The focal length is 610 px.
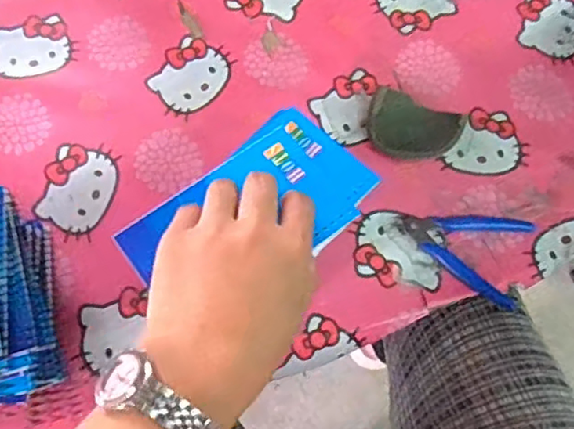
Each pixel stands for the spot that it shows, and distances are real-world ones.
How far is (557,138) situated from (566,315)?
812mm

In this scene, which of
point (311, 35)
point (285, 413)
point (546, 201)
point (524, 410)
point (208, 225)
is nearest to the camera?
point (208, 225)

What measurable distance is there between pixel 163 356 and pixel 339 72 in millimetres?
412

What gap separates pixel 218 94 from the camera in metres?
0.616

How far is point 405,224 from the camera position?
0.563m

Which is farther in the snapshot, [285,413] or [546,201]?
[285,413]

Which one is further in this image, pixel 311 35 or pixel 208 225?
pixel 311 35

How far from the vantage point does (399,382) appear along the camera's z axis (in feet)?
1.960

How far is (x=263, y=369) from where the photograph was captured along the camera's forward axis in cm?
29.6

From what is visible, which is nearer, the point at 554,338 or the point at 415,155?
the point at 415,155

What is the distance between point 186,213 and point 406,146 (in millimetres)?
313

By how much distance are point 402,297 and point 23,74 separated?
0.429m

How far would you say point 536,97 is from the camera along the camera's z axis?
0.613 m

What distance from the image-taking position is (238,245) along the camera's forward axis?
0.302 meters

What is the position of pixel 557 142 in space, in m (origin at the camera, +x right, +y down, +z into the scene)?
(0.264, -0.071, 0.598)

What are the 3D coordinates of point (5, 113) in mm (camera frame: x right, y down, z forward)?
(-274, -99, 599)

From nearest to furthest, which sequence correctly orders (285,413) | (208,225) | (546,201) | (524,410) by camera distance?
(208,225) → (524,410) → (546,201) → (285,413)

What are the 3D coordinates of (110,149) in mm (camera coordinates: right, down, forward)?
(-168, -62, 586)

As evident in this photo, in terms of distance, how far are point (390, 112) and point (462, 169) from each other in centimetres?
8.9

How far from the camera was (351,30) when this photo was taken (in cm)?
64.5

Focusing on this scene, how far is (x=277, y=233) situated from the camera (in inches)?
12.12

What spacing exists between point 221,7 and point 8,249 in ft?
1.120

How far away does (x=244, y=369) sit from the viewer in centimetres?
29.1
